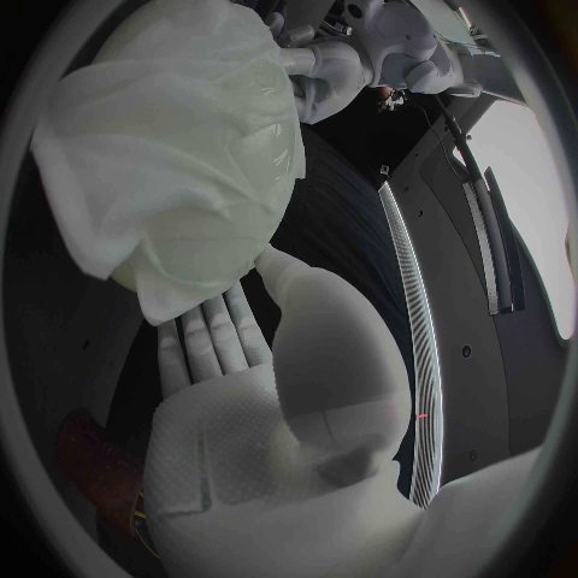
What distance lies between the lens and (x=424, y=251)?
1.322 m

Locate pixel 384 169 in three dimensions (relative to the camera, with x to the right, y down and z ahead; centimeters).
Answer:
(167.1, -160.1, 213.5)

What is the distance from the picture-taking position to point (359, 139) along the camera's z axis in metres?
1.985

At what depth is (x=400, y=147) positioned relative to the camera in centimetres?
179.4

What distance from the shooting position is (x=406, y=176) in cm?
178.8

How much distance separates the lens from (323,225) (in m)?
1.152

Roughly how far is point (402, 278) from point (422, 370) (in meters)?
0.836

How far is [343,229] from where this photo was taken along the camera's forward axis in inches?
50.07

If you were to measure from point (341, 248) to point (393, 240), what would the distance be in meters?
1.197

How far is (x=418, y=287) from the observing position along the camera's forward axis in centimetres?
128.7

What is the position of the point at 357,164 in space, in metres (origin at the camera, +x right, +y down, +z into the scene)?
(1.210, -1.667, 2.263)

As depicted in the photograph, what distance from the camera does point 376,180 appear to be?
231.5 centimetres

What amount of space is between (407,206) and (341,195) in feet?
3.481

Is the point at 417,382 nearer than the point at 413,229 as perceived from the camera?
Yes

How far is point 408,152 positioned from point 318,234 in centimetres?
234.0

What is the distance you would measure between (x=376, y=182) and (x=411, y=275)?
66.16 inches

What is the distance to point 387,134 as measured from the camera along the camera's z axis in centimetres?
176.2

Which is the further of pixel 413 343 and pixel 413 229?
pixel 413 229

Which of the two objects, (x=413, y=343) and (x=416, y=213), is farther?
(x=416, y=213)

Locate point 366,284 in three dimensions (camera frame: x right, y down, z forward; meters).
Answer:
(0.615, -0.024, 1.131)

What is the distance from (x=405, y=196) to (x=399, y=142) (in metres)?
0.799
